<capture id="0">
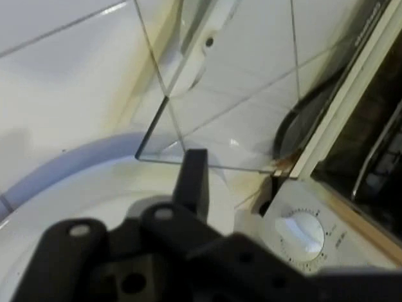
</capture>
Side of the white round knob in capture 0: right.
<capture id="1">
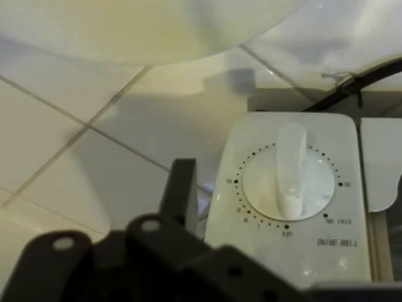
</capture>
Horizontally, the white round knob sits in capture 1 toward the right.
